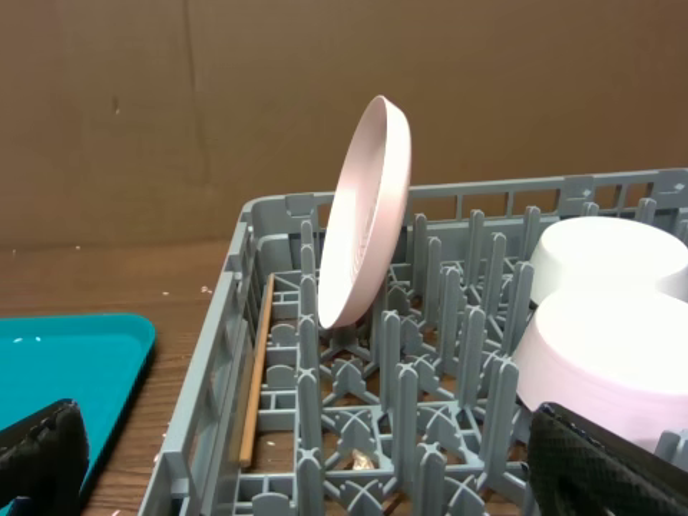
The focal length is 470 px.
> Out of pixel column 546, row 148 and pixel column 225, row 447, which one is the farther away? Format: JSON
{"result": "pixel column 546, row 148"}
> Out of the chopstick at column 257, row 374 and pixel column 612, row 156, which one is the farther away? Format: JSON
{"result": "pixel column 612, row 156"}
> Out of pixel column 650, row 252 and pixel column 455, row 446, which one is the farther away? Format: JSON
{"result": "pixel column 650, row 252"}
> Out of pixel column 675, row 101 and pixel column 377, row 101, which one is the farther away? Format: JSON
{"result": "pixel column 675, row 101"}
> Quick check: how far is the chopstick at column 257, row 374 from pixel column 225, row 447 (centimeters)? Format: JSON
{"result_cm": 9.8}
> What distance separates pixel column 546, row 148 from pixel column 612, row 156 (centimeters)? Format: JSON
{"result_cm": 8.2}
> How far is pixel column 675, row 101 located from pixel column 650, row 252 (centimeters)? Format: JSON
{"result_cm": 32.5}
